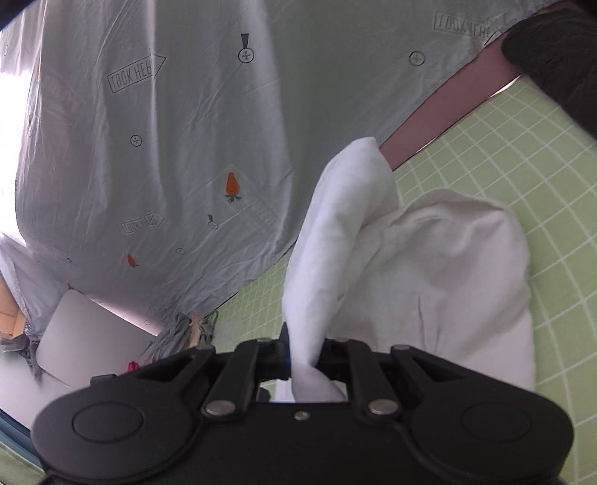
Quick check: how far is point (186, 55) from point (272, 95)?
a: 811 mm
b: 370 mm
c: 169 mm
c
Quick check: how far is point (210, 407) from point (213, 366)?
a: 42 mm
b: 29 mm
b
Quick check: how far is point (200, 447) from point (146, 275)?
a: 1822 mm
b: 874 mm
b
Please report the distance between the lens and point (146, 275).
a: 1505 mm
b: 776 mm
b
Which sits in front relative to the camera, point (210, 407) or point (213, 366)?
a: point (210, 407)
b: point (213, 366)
a
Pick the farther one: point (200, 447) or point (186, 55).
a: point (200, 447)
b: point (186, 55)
b
